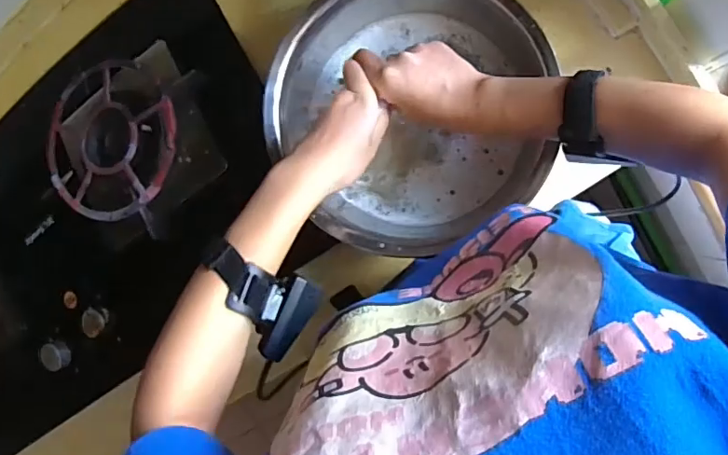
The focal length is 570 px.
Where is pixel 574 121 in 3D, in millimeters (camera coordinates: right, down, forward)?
(156, -80, 404)

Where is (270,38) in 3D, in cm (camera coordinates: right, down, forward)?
(-11.2, -21.9, 63.6)

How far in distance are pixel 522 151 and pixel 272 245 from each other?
0.288m

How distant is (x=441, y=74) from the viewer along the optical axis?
0.479m

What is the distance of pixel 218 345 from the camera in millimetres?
376

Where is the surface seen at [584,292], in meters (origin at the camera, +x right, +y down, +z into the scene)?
(0.104, 0.031, 0.257)

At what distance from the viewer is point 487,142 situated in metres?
0.567

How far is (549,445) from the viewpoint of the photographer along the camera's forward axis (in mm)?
198

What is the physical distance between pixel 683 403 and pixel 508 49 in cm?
45.3

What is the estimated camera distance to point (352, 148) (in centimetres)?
46.8

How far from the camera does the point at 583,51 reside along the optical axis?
587 millimetres

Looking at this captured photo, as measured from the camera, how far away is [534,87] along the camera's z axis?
43.9 cm

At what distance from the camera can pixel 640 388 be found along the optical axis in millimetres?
193

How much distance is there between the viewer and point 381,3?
59.8 centimetres
